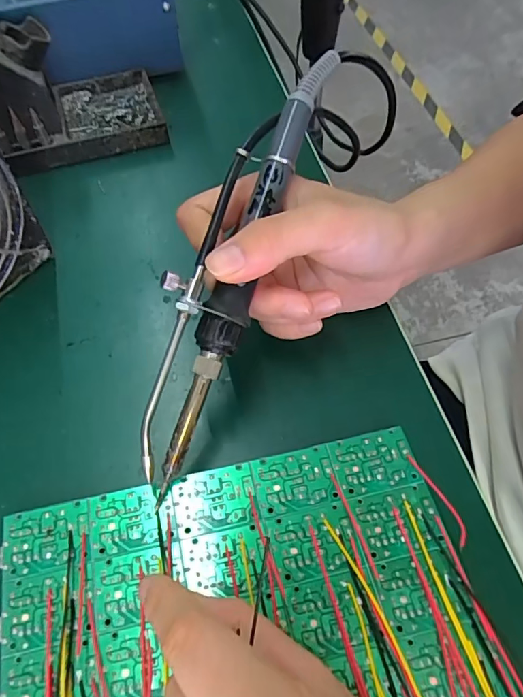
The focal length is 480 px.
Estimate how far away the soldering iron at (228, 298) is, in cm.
20.4
